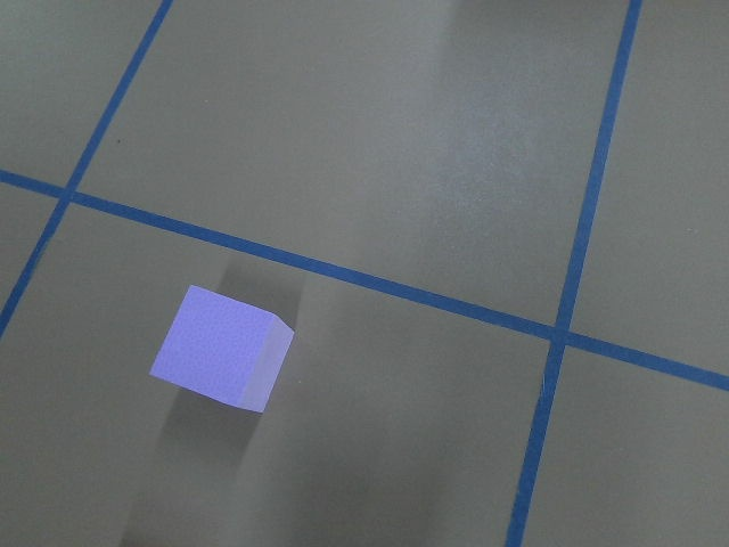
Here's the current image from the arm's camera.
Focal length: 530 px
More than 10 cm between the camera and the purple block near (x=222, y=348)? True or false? true
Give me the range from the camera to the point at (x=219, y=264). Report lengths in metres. Around 0.41 m.
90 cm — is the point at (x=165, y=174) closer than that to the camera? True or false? true
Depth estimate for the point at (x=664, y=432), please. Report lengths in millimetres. The camera is 349 mm from the point at (x=664, y=432).
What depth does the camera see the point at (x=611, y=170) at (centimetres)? 41 cm or so.
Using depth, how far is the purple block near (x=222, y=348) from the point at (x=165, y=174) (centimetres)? About 18 cm.
